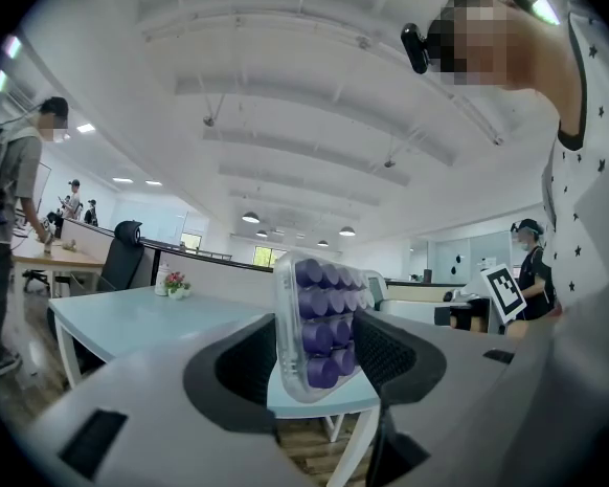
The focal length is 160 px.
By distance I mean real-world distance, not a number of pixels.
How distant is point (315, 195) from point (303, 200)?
0.650 m

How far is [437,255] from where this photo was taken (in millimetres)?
4324

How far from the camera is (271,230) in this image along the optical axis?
6.346m

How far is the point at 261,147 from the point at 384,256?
15.720 feet

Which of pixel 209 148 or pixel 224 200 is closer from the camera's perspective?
pixel 209 148

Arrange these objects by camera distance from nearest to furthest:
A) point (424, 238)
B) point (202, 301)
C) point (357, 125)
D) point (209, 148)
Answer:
point (202, 301), point (357, 125), point (209, 148), point (424, 238)

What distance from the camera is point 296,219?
6479mm

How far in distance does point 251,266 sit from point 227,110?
324.4 centimetres

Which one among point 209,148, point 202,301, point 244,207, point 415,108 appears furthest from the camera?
point 244,207

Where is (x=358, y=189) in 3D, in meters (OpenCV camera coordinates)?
(1.741, -1.767, 4.781)

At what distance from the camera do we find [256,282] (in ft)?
3.465

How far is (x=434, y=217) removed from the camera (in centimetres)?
304.9

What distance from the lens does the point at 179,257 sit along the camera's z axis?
0.977m

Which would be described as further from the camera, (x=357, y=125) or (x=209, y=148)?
(x=209, y=148)

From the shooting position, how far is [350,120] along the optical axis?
2143mm

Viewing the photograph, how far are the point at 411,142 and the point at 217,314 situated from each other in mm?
3660

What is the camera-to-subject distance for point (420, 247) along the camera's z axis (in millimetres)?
4608

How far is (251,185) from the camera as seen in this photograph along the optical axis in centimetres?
516.7

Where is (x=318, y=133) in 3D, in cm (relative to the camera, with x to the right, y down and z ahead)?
(28.0, -232.6, 291.2)

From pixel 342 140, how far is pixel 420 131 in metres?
1.597

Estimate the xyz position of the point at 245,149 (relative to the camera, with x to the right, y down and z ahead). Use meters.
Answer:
(-1.537, -2.398, 3.559)

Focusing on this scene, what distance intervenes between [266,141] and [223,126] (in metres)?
1.047

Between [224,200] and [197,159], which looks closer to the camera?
[197,159]
